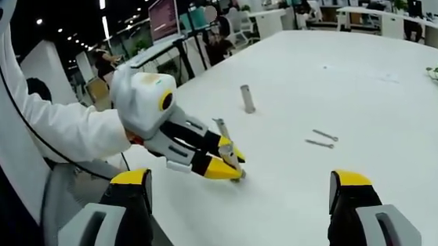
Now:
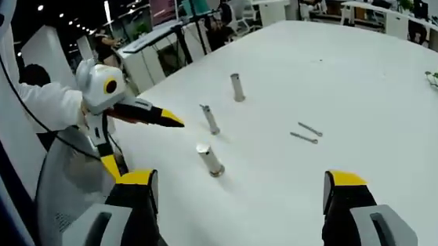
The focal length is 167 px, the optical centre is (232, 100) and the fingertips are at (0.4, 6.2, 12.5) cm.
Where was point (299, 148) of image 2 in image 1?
[316, 155]
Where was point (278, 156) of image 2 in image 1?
[296, 163]
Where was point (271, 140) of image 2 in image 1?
[287, 149]
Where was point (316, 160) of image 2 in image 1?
[334, 165]
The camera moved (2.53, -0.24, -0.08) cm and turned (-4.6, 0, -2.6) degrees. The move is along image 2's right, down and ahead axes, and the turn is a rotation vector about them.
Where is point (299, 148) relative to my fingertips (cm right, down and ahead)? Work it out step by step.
Same point in image 1: (316, 155)
Lens distortion: too large to triangulate
Depth by eye ~ 24.8 cm
Right of the camera ~ 10.9 cm
Down from the camera ~ 7.9 cm
Offset = (right, down, depth) - fingertips = (10.9, 7.9, 24.8) - (0.4, 6.2, 12.5) = (10.5, 1.7, 12.3) cm
Between the fingers? no
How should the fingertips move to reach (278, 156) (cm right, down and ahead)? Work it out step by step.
Same point in image 1: (296, 163)
Lens distortion: too large to triangulate
Depth by eye ~ 24.7 cm
Right of the camera ~ 7.3 cm
Down from the camera ~ 8.9 cm
Offset = (right, down, depth) - fingertips = (7.3, 8.9, 24.7) - (0.4, 6.2, 12.5) = (6.9, 2.7, 12.2) cm
Between the fingers? no
